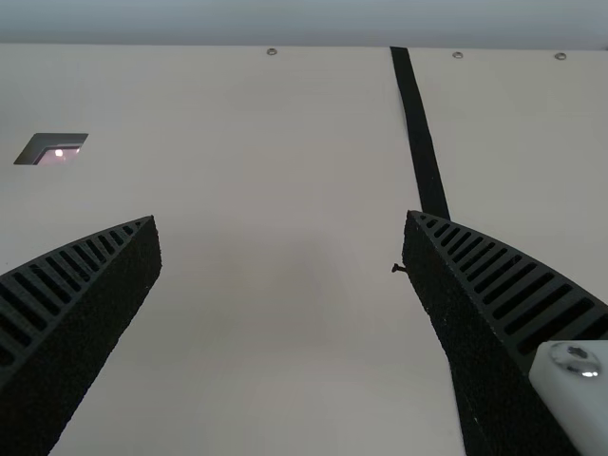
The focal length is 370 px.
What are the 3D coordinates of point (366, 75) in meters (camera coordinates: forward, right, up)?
(0.485, 0.080, 0.198)

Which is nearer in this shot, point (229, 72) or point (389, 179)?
point (389, 179)

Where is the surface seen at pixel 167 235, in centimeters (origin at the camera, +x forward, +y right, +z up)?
(33.3, -12.3, -0.7)

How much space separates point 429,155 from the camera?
0.394 meters

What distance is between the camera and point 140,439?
23.7cm

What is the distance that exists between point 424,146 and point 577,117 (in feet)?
0.650

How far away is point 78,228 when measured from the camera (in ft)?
1.110

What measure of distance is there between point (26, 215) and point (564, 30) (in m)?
0.731

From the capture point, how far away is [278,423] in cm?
24.2

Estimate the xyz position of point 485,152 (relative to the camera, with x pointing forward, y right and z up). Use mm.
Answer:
(397, 194, 80)

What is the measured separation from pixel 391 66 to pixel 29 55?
1.660 feet

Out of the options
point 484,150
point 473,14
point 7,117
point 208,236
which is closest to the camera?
point 208,236

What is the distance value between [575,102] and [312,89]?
1.058ft

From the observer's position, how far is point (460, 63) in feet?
1.650

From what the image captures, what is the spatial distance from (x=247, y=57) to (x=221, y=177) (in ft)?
0.757

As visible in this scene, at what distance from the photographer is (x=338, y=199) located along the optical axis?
0.357 meters

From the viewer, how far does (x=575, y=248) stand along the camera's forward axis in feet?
1.059

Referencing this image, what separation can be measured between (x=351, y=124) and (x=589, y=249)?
0.849 feet

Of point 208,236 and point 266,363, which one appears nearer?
point 266,363

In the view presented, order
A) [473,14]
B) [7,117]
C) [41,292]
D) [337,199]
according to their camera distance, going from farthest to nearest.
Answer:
[473,14] > [7,117] > [337,199] > [41,292]

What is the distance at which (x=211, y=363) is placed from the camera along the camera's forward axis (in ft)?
0.870

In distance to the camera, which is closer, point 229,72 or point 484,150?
point 484,150

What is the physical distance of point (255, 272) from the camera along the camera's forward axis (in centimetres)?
31.0
